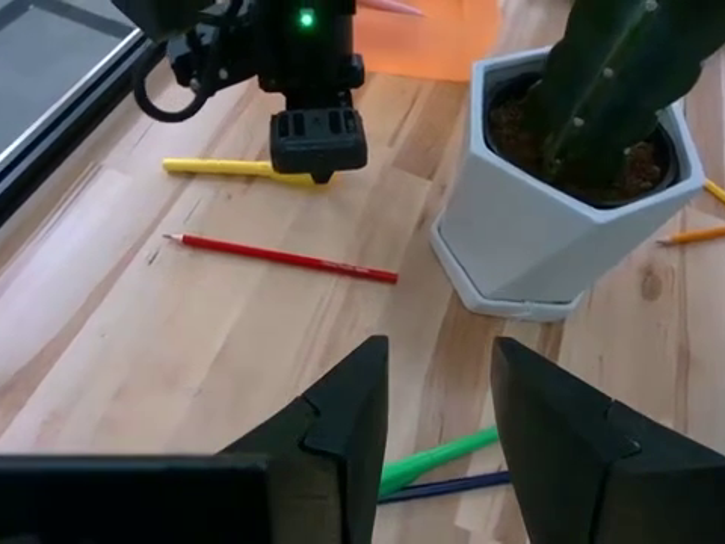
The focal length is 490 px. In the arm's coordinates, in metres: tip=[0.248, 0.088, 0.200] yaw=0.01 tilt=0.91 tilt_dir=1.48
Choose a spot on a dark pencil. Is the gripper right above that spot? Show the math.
Dark pencil: at (444, 487)
Going straight down, the gripper lands at: (378, 495)
Error right in the picture ≈ 0.041 m
Error up in the picture ≈ 0.006 m
Picture right, in the arm's axes = (cos(yaw), sin(yaw)) = (cos(0.01), sin(0.01)) = (1.000, 0.010)
Picture up, in the arm's axes = (-sin(yaw), cos(yaw)) = (-0.010, 1.000)
Move = error right * picture right + error up * picture up = 0.041 * (1.000, 0.010) + 0.006 * (-0.010, 1.000) = (0.041, 0.006) m
New position = tip + move = (0.248, 0.088) + (0.041, 0.006) = (0.289, 0.094) m
Length of the move = sqrt(0.041^2 + 0.006^2) = 0.041 m
Lined up (within 0.02 m)? 0.041 >= 0.02, so no
